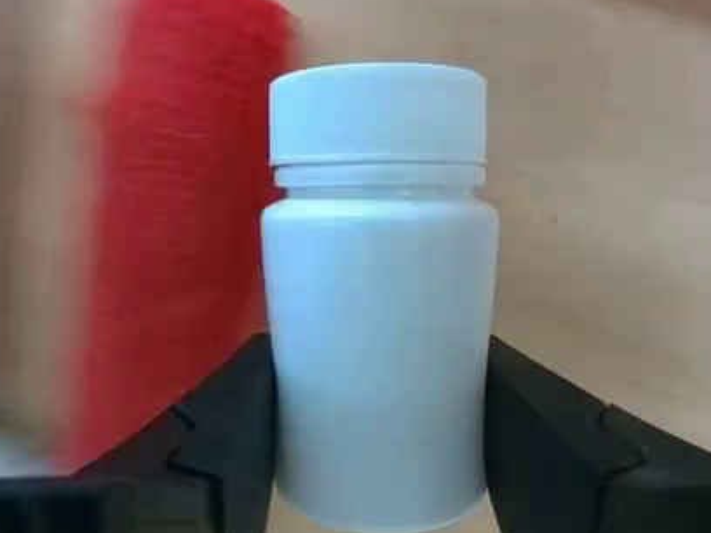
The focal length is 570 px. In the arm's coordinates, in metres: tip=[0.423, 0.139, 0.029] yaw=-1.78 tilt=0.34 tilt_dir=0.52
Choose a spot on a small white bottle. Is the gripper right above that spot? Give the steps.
Small white bottle: pixel (377, 298)
Where the gripper would land: (388, 370)
Offset right in the image ≈ 0.002 m
Offset up in the image ≈ 0.018 m
Image right, in the arm's axes = (cos(yaw), sin(yaw)) = (cos(-1.78), sin(-1.78)) = (-0.208, -0.978)
Image up, in the arm's axes = (-sin(yaw), cos(yaw)) = (0.978, -0.208)
Move = offset right × image right + offset up × image up = 0.002 × (-0.208, -0.978) + 0.018 × (0.978, -0.208) = (0.017, -0.006) m
Target = tip + move = (0.423, 0.139) + (0.017, -0.006) = (0.440, 0.133) m
Length of the move = √(0.017² + (-0.006)²) = 0.018 m
Lined up (within 0.02 m)? 0.018 < 0.02, so yes
